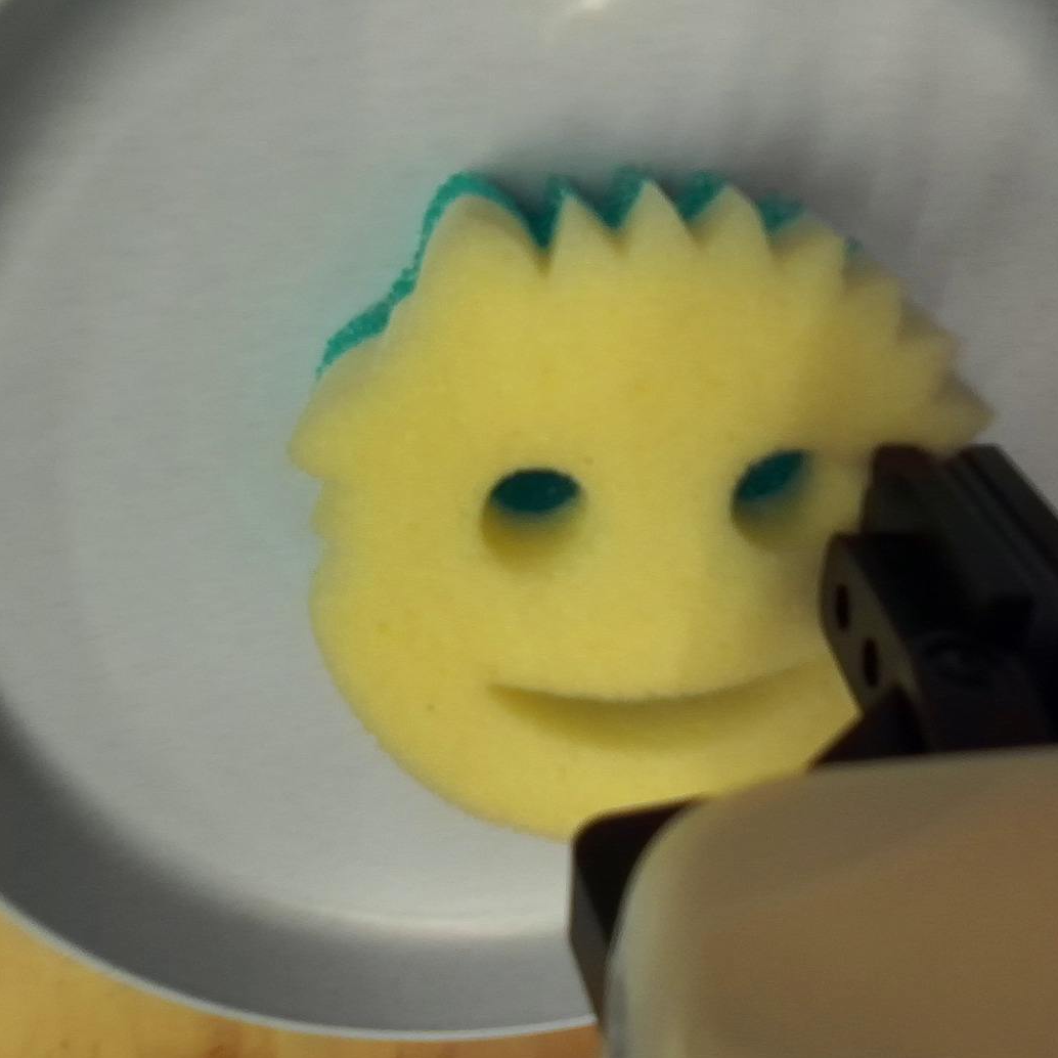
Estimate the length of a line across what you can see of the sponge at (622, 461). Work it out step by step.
Real size ~ 9.9 cm
Edge pixels: (465, 810), (743, 194)
Size in pixels = sqrt((743 - 465)**2 + (810 - 194)**2) = 676 px
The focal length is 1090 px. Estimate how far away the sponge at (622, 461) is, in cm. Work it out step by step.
Distance from the camera = focal length * real size / size in pixels = 1090 * 9.9 / 676 = 16.0 cm
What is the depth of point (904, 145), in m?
0.173
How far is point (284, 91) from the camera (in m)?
0.151
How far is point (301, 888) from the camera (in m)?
0.246
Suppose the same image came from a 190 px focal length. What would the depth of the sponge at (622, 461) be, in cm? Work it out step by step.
Distance from the camera = focal length * real size / size in pixels = 190 * 9.9 / 676 = 2.8 cm
